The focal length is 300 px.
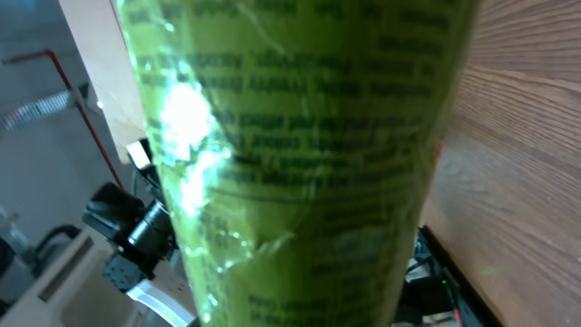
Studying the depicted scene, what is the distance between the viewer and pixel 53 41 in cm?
210.7

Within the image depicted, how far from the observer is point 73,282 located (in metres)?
1.301

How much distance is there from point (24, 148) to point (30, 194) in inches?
12.62

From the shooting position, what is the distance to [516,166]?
0.323 metres

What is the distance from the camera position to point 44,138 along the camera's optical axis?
209.0 cm

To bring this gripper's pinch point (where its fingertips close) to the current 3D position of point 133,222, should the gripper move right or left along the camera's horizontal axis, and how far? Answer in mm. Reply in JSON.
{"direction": "left", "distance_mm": 231}

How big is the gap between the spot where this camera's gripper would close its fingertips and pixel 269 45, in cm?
7.2

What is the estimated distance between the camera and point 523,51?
0.935 ft

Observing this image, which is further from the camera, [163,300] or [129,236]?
[163,300]

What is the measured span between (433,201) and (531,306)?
9.22 inches

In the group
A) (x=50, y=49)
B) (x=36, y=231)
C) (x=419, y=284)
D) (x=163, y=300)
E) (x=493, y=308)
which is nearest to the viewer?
(x=493, y=308)

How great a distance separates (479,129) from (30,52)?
2738mm

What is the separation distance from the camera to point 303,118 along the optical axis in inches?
2.02

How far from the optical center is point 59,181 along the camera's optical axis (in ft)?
7.006

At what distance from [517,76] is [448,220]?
28.7cm

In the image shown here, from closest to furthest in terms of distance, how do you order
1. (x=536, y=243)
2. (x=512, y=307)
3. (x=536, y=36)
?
(x=536, y=36)
(x=536, y=243)
(x=512, y=307)

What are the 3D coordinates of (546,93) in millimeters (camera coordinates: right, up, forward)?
(238, 64, 269)

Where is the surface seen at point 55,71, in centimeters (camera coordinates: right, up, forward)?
(-171.8, 67.3, 215.8)

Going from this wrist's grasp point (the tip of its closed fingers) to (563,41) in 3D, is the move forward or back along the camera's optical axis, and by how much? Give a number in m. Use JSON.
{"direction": "forward", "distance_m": 0.149}

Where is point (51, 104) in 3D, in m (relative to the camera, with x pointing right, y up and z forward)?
(-1.711, 0.415, 2.108)

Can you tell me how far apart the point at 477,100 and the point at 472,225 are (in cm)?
19.0

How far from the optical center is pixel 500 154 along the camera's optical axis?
1.133ft

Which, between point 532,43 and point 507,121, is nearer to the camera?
point 532,43

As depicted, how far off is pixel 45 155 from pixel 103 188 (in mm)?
2206

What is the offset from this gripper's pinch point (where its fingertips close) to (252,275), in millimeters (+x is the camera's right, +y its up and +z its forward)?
(-7, 12, -34)

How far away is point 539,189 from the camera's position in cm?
29.8

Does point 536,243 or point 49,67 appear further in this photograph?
point 49,67
